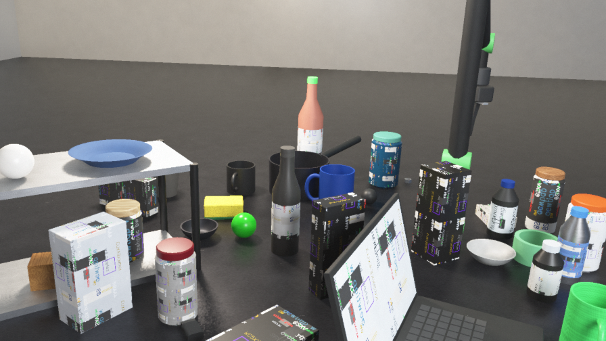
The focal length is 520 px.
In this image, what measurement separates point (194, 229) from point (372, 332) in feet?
1.383

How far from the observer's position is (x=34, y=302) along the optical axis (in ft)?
2.911

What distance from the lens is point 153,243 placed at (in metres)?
1.109

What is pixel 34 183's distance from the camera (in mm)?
841

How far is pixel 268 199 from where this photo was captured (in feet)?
4.638

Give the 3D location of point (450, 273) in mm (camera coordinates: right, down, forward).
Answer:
(302, 209, 1062)

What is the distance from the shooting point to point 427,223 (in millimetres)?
1092

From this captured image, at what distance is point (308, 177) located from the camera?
1.332 metres

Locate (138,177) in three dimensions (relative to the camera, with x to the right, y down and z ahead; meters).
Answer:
(-0.289, 0.013, 0.918)

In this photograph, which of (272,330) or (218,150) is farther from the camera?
(218,150)

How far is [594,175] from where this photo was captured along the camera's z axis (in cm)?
172.3

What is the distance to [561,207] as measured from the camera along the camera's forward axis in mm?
1436

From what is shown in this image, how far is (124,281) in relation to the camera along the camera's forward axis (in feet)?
2.880

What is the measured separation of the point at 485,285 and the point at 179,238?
0.596 m

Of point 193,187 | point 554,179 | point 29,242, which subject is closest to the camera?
point 193,187

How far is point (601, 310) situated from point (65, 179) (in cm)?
85.9

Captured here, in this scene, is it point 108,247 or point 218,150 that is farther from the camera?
point 218,150

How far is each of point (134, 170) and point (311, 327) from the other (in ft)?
1.350

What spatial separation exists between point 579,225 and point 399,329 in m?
0.437

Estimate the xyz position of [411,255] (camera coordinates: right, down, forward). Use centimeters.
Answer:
(23.6, 18.4, 113.0)

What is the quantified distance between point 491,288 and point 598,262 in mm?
260

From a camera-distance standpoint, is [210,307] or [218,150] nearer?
[210,307]

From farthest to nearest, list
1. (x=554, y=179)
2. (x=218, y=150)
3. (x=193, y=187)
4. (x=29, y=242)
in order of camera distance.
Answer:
1. (x=218, y=150)
2. (x=554, y=179)
3. (x=29, y=242)
4. (x=193, y=187)
